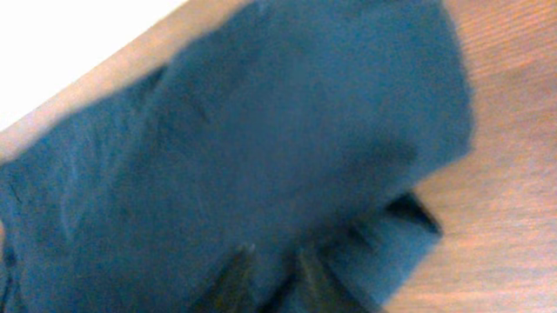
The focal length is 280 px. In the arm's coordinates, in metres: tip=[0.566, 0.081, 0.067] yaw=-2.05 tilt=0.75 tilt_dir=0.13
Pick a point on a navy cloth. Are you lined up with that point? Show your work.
Navy cloth: pixel (258, 148)
Spot straight below the gripper: (334, 237)
Offset right in the image ≈ -0.049 m
Offset up in the image ≈ 0.053 m
Image right, in the arm's axes = (cos(yaw), sin(yaw)) = (cos(-2.05), sin(-2.05)) = (-0.461, -0.887)
Image up, in the arm's axes = (-sin(yaw), cos(yaw)) = (0.887, -0.461)
Move = offset right * image right + offset up * image up = -0.049 * (-0.461, -0.887) + 0.053 * (0.887, -0.461) = (0.070, 0.019) m
Target = tip + move = (0.566, 0.081) + (0.070, 0.019) = (0.636, 0.100) m
Length of the move = sqrt(0.070^2 + 0.019^2) = 0.073 m
Lined up (within 0.02 m)? 0.073 >= 0.02, so no
